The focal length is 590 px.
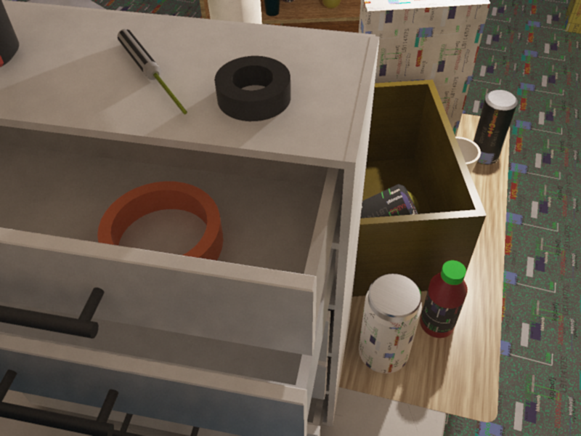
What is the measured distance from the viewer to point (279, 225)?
1.636 ft

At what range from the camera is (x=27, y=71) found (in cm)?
49.7

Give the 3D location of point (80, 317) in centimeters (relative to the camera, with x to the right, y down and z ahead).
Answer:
(-13.9, 6.6, 39.2)

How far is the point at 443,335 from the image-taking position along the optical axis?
33.48 inches

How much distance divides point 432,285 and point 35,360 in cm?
52.2

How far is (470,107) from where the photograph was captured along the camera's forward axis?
2.140m

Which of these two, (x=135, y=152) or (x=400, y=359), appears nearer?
(x=135, y=152)

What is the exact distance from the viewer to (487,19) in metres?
2.523

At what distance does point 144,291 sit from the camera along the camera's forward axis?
0.399 metres

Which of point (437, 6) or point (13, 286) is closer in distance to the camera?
point (13, 286)

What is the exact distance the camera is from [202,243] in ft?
1.498

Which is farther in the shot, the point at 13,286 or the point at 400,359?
the point at 400,359

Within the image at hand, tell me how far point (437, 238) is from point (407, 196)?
8.9 centimetres

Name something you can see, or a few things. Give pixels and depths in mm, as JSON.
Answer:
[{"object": "bottle", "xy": [444, 300], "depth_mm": 787}, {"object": "can", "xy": [494, 125], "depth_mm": 1014}, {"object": "jar", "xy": [389, 323], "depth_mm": 724}]

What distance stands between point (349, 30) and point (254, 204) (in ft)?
6.927

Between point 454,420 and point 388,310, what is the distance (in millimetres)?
807

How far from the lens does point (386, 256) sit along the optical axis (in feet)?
2.739

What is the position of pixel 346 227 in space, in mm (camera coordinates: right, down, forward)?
(44, 7, 470)
